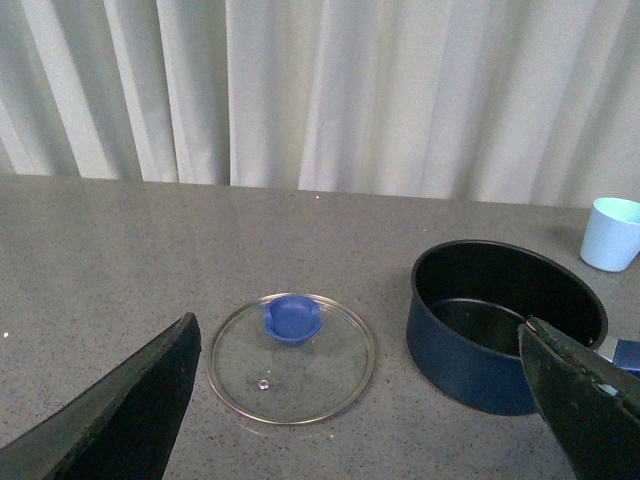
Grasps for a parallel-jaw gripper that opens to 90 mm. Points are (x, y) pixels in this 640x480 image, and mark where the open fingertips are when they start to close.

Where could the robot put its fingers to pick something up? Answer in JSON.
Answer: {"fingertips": [[556, 346], [621, 375]]}

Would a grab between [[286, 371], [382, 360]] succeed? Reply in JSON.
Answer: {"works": false, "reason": "finger_hits_object"}

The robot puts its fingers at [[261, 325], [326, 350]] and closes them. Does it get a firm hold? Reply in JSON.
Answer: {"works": true}

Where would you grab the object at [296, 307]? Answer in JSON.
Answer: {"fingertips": [[254, 341], [331, 338]]}

